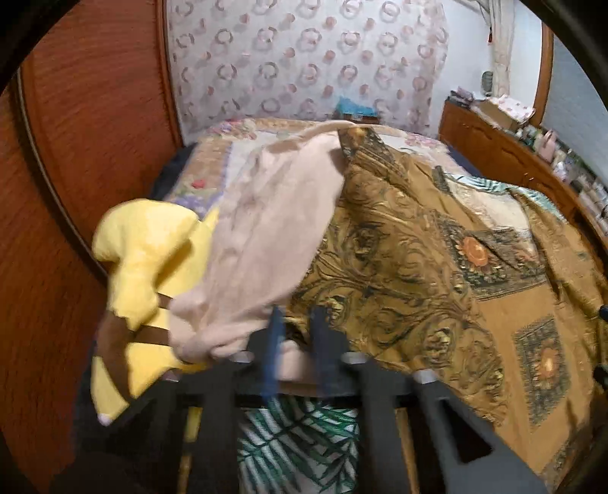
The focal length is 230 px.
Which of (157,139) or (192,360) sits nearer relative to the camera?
(192,360)

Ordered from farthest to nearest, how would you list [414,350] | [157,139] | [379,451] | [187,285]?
[157,139] → [187,285] → [414,350] → [379,451]

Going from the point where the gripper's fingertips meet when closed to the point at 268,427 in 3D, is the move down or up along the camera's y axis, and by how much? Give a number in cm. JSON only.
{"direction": "down", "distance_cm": 5.6}

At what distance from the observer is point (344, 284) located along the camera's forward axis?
0.117 metres

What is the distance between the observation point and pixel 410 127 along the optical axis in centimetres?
166.9

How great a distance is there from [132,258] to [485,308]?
0.355 meters

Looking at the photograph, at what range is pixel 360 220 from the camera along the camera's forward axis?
0.130 m

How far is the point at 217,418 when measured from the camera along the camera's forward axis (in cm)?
4.9

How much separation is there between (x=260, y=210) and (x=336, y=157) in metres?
0.075

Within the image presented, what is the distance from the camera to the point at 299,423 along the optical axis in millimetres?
102

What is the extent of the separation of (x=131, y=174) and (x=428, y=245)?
2.596 feet

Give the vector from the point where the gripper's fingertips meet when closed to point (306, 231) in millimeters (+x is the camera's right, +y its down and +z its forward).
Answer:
(5, -49, 6)

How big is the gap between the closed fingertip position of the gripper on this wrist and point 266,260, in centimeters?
3.7

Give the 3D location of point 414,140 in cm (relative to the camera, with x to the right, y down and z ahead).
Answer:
(65.4, -65.2, 110.2)

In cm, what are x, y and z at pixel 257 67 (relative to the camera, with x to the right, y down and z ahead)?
(-30.5, -139.7, 130.6)

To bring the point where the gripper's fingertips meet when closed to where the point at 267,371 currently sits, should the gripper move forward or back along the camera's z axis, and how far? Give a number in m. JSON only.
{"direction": "back", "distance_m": 0.059}

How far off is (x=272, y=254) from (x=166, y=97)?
100.7 centimetres

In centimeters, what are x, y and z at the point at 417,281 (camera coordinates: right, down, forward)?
(5.8, 1.3, 10.5)

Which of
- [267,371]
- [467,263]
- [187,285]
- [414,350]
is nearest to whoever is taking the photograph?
[267,371]

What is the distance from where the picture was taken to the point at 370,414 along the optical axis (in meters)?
0.051

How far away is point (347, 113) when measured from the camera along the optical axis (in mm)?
1504

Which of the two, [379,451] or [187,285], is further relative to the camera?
[187,285]

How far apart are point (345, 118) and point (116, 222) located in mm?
1721

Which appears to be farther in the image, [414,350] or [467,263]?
[467,263]

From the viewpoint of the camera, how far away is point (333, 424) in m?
0.102

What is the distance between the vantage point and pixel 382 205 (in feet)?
0.424

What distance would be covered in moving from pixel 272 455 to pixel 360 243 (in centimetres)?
12.6
